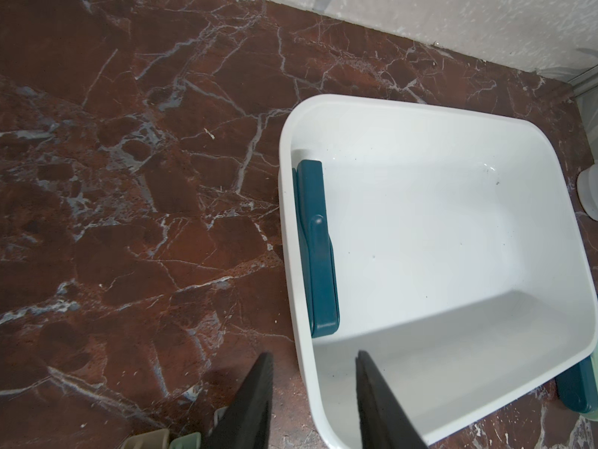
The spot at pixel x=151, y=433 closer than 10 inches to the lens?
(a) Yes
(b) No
a

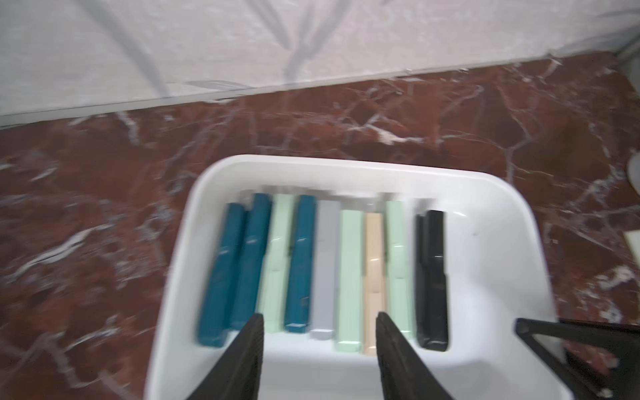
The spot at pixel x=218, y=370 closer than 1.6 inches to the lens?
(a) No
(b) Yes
a

